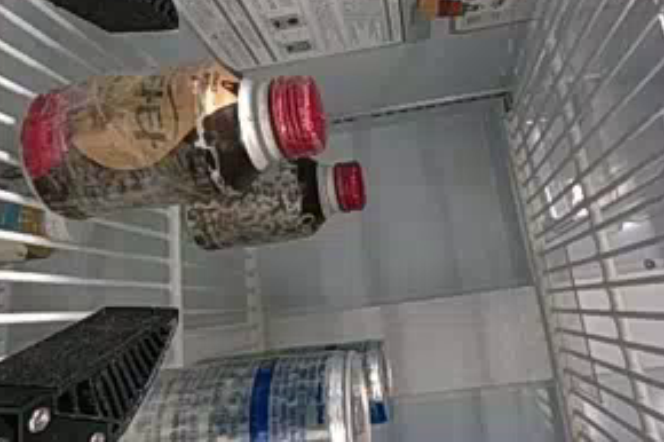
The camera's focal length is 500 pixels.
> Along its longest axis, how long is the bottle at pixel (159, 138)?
5.0 inches
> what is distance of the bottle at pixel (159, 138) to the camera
8.1 inches
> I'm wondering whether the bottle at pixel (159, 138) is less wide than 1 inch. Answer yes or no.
no
